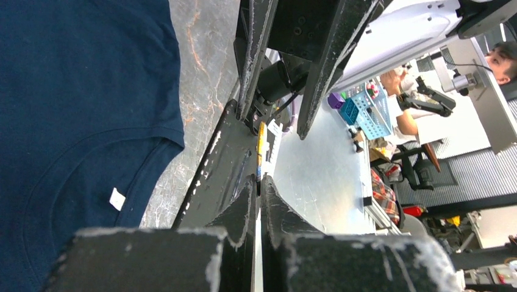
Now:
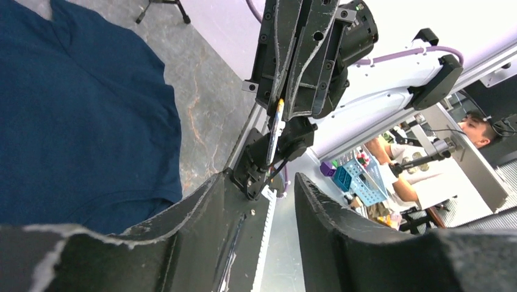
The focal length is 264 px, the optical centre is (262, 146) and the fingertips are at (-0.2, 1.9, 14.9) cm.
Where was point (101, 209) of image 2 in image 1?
[94, 150]
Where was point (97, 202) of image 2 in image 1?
[88, 143]
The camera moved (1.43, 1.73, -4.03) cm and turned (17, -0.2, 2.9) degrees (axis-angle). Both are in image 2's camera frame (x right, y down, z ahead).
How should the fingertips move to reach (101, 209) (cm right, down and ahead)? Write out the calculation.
Same point in image 1: (94, 150)
Lens distortion: small
Without the rotation = (94, 150) rotated by (-17, 0.2, -2.9) degrees = (88, 240)
Parallax in y = 240 − 209 = 31 px
Pixels from centre = 240 − 146 = 94 px
Depth = (focal length × move down − pixels from centre × move ahead) / parallax = (264 × 1.73 − 94 × (-4.03)) / 31 = (456.72 − (-378.82)) / 31 = 835.54 / 31 = 27.0 cm
Right of the camera ≈ -16.7 cm
Down from the camera ≈ 6.5 cm
From the fingertips = (right, down, depth) − fingertips = (-16.7, 6.5, 27.0) − (-0.2, 1.9, 14.9) = (-16.5, 4.6, 12.1) cm
Would the fingertips close on that exact spot? no
